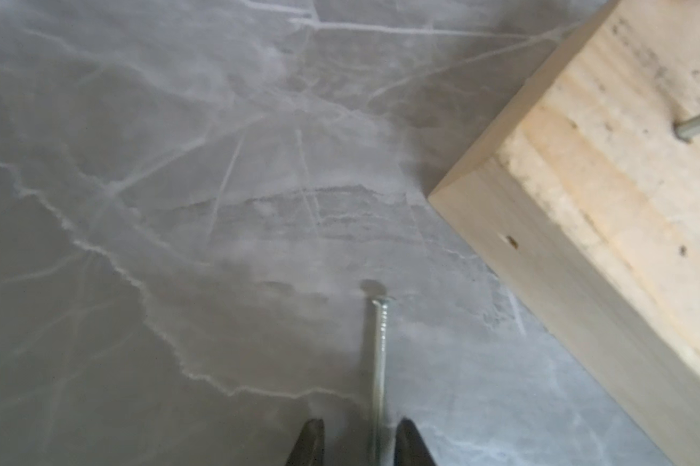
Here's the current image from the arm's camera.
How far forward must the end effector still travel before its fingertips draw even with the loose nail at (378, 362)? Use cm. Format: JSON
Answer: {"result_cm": 1.7}
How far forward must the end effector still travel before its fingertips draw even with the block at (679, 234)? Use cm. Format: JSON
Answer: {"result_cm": 1.2}
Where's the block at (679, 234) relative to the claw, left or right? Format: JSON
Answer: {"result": "right"}
